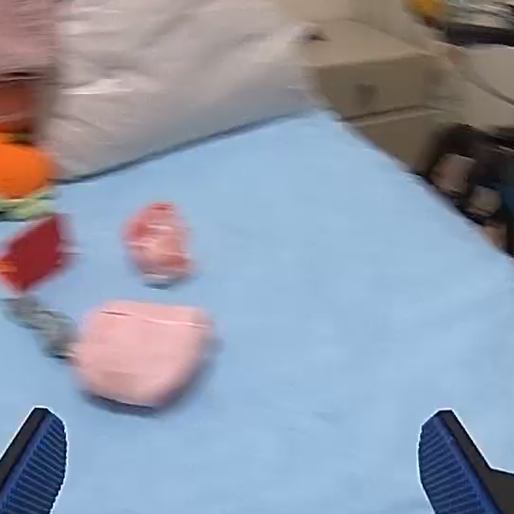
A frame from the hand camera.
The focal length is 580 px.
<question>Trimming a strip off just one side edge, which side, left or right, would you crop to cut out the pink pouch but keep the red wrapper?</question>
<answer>right</answer>
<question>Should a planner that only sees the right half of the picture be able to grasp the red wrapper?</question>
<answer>no</answer>
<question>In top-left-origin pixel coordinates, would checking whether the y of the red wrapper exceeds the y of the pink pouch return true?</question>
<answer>no</answer>
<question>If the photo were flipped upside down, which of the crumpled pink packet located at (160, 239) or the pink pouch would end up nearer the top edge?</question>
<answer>the pink pouch</answer>
